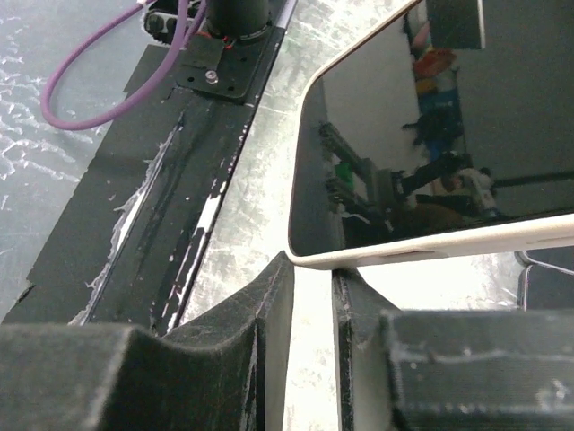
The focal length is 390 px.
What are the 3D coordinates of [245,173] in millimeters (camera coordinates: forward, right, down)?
(356, -36, -37)

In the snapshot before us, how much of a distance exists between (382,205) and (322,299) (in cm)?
2.7

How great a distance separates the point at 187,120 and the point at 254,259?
151 millimetres

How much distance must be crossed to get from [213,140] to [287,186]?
83 mm

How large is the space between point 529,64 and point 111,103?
38.6 cm

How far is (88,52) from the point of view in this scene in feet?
1.351

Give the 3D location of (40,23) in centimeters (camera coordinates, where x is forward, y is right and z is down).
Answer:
(42.9, -25.3, -19.8)

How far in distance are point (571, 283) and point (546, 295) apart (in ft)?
0.090

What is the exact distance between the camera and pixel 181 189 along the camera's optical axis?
1.138 ft

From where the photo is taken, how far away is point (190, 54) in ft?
1.313

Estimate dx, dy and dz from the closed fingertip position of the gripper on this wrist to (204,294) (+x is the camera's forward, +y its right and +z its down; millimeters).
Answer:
(160, -74, 43)

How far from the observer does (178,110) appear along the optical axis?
0.381 metres

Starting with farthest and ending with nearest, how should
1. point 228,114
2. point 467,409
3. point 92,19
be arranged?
point 92,19
point 228,114
point 467,409

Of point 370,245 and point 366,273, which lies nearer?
point 370,245

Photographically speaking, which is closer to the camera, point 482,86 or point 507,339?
point 507,339

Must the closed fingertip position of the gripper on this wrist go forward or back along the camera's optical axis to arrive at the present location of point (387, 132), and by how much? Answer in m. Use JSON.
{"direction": "back", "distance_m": 0.050}

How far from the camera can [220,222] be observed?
33.6cm

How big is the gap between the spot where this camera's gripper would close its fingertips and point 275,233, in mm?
184

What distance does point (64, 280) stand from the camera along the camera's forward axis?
31.1cm

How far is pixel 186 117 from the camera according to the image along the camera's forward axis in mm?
379

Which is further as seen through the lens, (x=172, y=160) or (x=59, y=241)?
(x=172, y=160)

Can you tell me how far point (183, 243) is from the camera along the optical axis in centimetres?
32.7

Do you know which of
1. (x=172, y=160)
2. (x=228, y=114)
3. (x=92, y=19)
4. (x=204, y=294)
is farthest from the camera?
(x=92, y=19)

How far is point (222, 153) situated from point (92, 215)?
0.118 metres

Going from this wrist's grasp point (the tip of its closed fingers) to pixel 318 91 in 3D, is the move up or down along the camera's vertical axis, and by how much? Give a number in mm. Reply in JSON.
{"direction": "up", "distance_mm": 61}

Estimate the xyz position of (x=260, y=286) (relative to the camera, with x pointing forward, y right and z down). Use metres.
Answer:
(0.107, -0.007, 0.019)

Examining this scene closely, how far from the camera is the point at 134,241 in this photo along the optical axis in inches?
12.80
